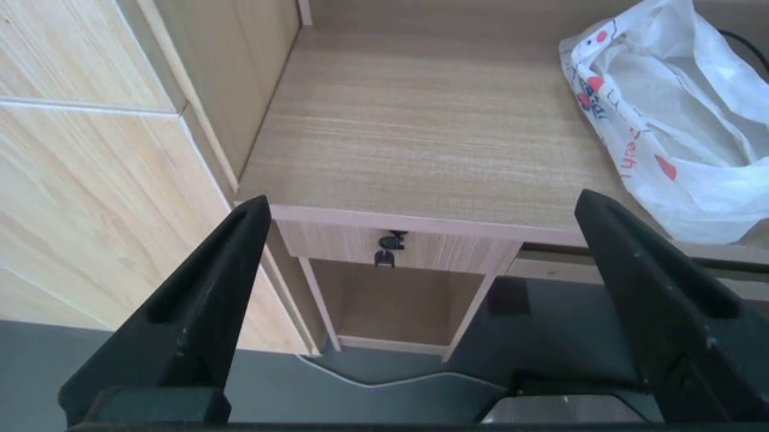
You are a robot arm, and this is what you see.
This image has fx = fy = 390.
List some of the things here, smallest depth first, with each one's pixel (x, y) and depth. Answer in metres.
- light wood cabinet: [129, 130]; 0.338 m
- wooden drawer cabinet: [347, 244]; 0.489 m
- white plastic bag: [683, 120]; 0.490 m

